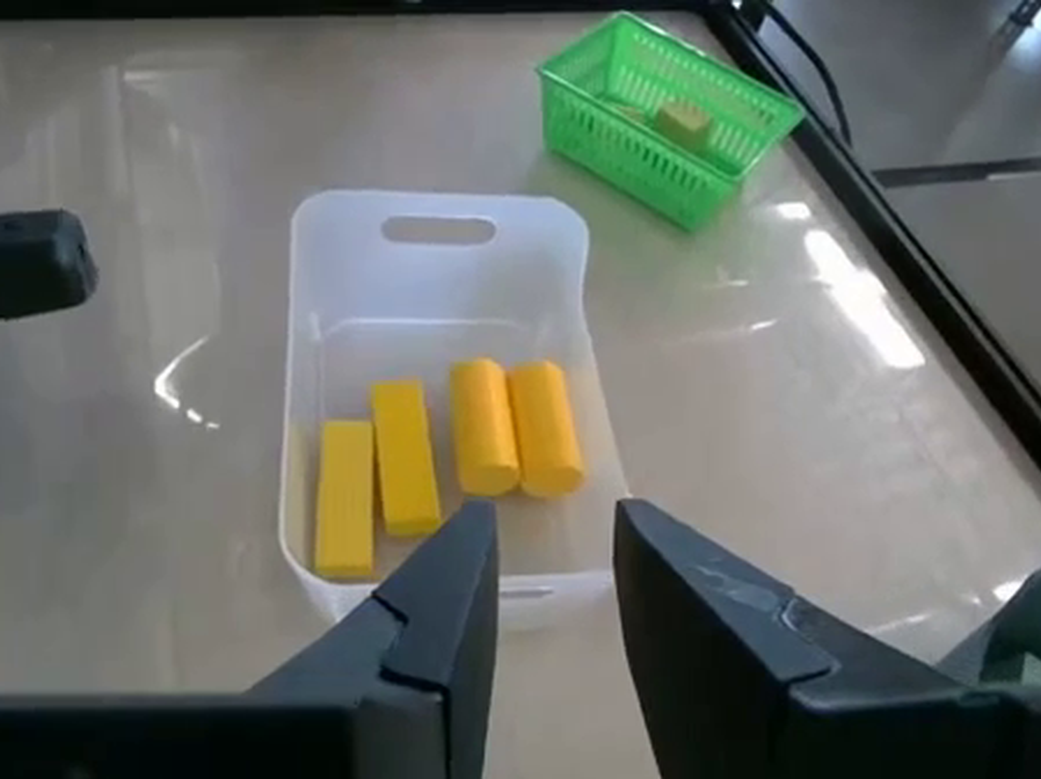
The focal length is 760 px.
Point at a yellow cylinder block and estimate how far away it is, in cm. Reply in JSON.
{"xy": [548, 450], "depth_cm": 34.4}
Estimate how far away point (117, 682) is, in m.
0.291
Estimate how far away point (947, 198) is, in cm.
211.0
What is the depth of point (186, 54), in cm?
52.0
